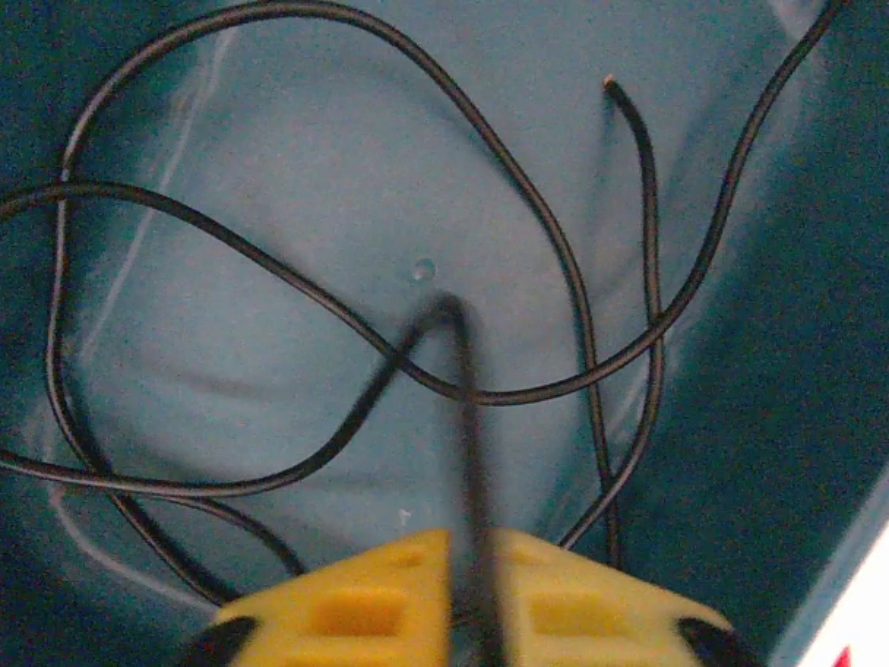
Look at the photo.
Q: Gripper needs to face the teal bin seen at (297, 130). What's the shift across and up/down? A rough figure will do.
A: 40 mm left, 58 mm up
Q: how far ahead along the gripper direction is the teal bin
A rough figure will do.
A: 73 mm
